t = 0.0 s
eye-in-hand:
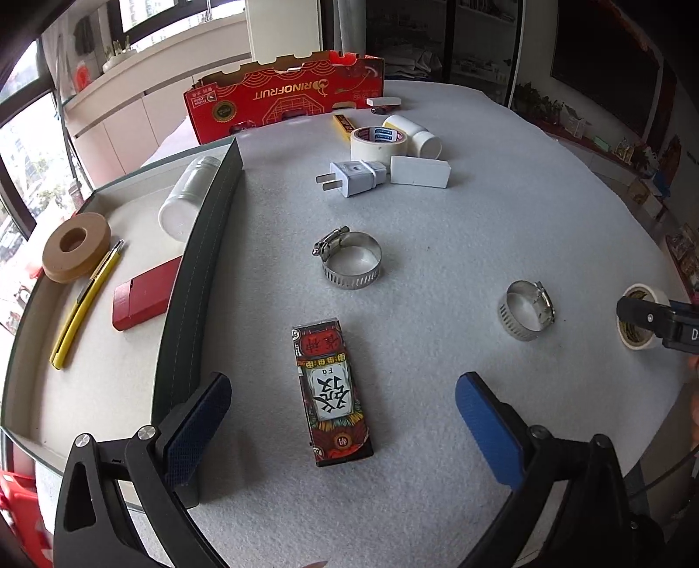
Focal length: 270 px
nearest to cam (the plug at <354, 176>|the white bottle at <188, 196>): the white bottle
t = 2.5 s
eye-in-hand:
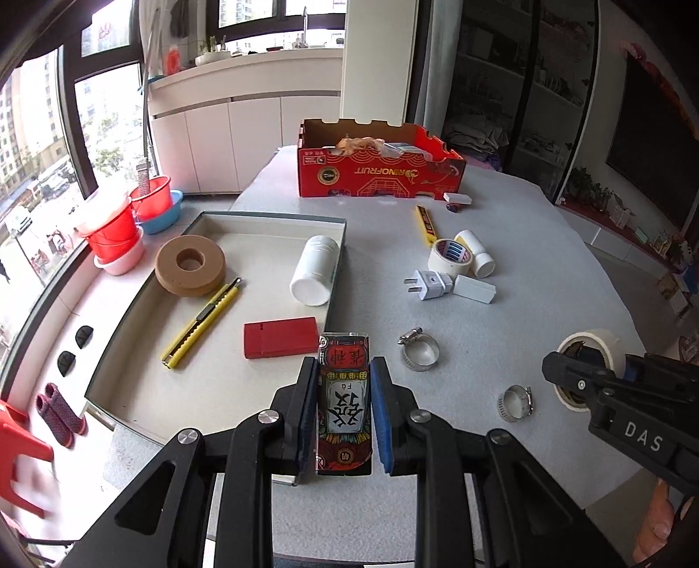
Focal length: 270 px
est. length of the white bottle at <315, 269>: 7.7 cm
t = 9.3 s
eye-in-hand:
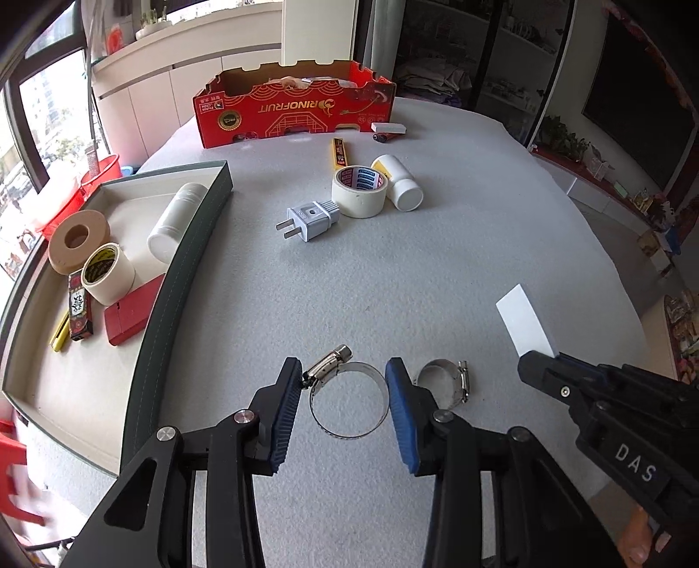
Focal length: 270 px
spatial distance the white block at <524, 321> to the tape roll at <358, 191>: 16.7 cm
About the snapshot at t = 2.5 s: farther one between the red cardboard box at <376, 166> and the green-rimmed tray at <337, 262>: the red cardboard box
